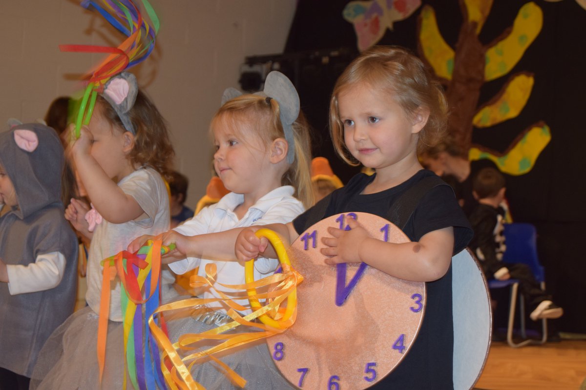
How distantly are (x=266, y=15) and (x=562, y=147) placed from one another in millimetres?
3503

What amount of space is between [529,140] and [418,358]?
469cm

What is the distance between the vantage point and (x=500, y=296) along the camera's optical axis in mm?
5430

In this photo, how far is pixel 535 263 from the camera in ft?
17.6

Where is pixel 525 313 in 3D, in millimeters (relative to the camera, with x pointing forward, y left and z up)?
(5359, -1963, -1005)

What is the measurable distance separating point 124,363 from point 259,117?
0.79 metres

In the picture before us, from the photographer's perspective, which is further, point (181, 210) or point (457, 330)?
point (181, 210)

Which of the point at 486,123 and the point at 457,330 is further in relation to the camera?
the point at 486,123

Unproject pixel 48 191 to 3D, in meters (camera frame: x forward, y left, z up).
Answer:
(2.45, 0.94, 0.01)

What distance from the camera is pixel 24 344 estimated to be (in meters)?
2.29

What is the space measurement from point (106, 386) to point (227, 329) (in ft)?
1.81

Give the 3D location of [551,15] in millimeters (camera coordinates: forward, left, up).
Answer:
(5527, -2250, 1569)

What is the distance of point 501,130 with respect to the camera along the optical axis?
5.80 meters

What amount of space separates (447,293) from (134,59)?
3.99 feet

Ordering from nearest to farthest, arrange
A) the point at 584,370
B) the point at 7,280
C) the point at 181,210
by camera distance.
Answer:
the point at 7,280
the point at 584,370
the point at 181,210

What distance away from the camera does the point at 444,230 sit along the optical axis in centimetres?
133

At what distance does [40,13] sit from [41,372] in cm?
388

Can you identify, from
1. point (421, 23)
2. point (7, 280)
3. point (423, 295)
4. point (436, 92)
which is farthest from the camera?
point (421, 23)

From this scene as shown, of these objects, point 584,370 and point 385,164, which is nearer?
point 385,164

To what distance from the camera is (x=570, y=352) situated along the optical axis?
190 inches

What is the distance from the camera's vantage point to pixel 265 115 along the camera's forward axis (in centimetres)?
186

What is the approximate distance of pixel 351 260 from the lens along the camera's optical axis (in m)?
1.38

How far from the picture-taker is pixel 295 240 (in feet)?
5.29
